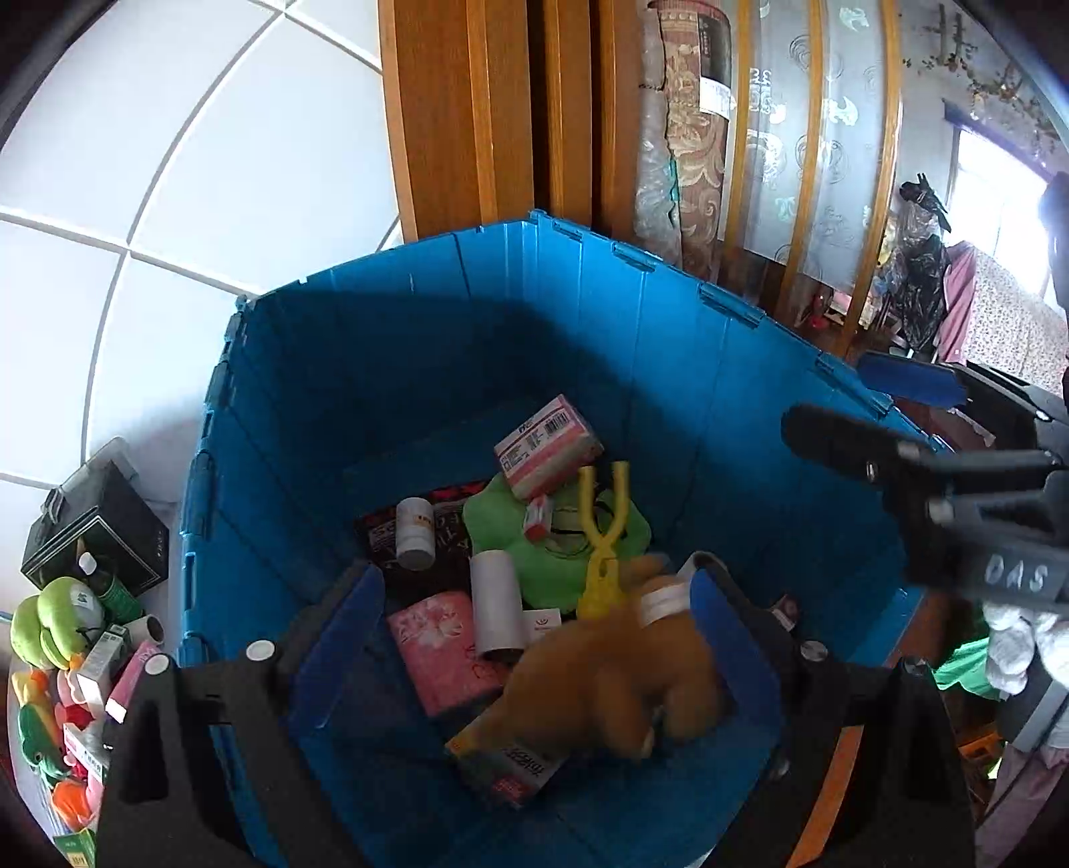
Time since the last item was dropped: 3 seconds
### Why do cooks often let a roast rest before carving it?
Resting helps the meat keep more of its juices when it is cut.

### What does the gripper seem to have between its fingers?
It seems to have a brown plush toy between its fingers, blurred by motion.

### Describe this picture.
A gripper with blue-padded fingers reaches into a large plastic bin of mixed items, including toys, small boxes and a bottle, with a white tiled wall on one side and a window on the other.

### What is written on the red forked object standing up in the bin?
The forked object in the bin is yellow, not red, and no writing can be made out on it.

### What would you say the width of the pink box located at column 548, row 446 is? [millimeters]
114 mm

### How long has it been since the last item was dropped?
It has been 3 seconds since the last item was dropped.

